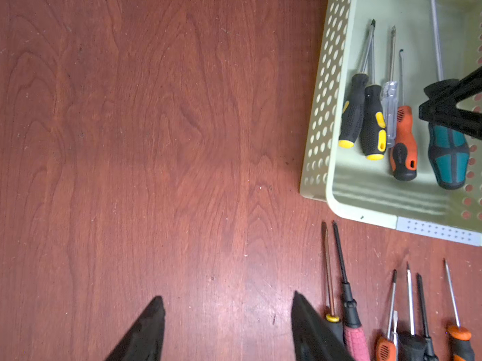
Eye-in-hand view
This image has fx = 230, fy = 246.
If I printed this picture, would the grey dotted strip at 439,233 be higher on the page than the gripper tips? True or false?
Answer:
True
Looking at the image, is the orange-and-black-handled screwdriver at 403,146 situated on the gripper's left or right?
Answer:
right
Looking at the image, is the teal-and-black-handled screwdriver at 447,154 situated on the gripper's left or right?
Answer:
right
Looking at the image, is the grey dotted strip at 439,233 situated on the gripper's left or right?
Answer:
right
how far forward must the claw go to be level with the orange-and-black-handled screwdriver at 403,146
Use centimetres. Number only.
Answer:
19.0
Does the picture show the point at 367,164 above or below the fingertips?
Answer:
Above
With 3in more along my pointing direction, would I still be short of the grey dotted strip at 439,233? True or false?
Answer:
True
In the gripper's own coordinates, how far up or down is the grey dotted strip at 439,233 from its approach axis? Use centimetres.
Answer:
down 4.7
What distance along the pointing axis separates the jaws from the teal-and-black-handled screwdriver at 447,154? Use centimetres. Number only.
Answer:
17.4
